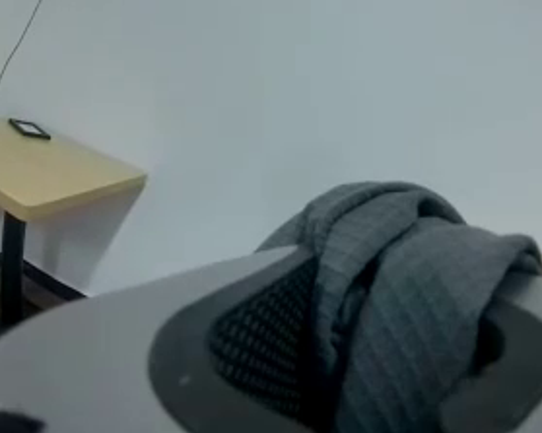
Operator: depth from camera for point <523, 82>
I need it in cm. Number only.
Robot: 84.5
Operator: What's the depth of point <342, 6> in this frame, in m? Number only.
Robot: 0.828
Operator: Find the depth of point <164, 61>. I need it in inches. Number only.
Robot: 36.8
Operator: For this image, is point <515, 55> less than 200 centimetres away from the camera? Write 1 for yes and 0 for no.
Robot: 1
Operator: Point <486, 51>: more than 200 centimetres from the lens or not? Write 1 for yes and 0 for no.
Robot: 0
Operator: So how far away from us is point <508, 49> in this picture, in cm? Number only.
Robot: 80.9
